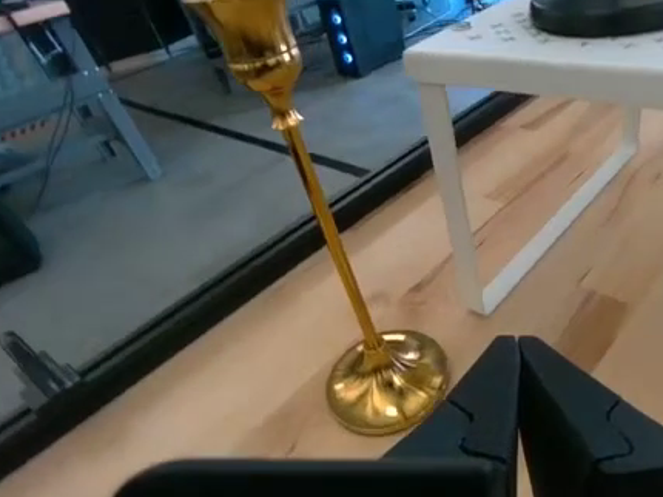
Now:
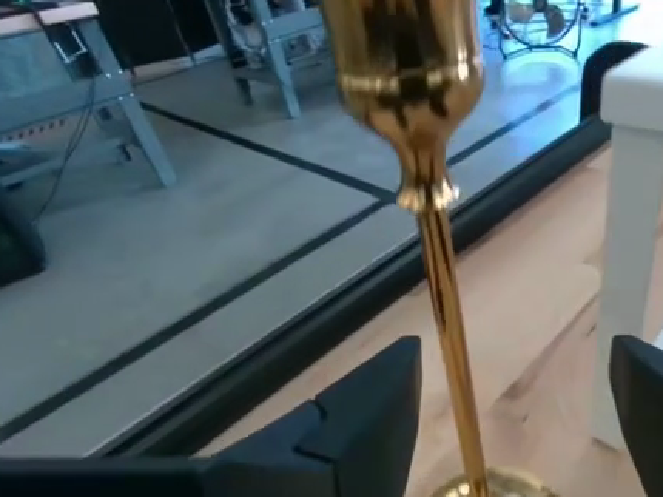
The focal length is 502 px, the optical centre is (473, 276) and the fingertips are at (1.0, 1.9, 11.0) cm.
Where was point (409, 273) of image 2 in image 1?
[345, 216]
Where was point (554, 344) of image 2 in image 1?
[450, 256]
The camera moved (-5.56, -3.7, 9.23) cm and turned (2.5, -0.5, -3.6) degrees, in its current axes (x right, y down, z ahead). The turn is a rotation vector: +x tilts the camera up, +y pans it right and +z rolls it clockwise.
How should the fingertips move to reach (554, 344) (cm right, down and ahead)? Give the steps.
In image 1: (450, 256)
Lens distortion: small
Corrected for the turn = (450, 256) rotated by (-2.5, 0.5, 3.6) degrees = (455, 277)
Disparity in x = 455 - 554 = -99 px
Pixels from centre = 455 - 473 = -18 px
Depth = (focal length * move right - pixels from centre * move ahead) / disparity = (502 * (-5.56) - (-18) * 9.23) / (-99) = (-2791.12 - (-166.14)) / (-99) = -2624.98 / (-99) = 26.5 cm
Right of the camera = (x - centre x) * depth / focal length = (554 - 473) * 26.5 / 502 = 4.3 cm
Down from the camera = (y - centre y) * depth / focal length = (344 - 276) * 26.5 / 502 = 3.6 cm
From the fingertips = (right, down, depth) - fingertips = (4.3, 3.6, 26.5) - (1.0, 1.9, 11.0) = (3.3, 1.7, 15.5) cm
Between the fingers? no
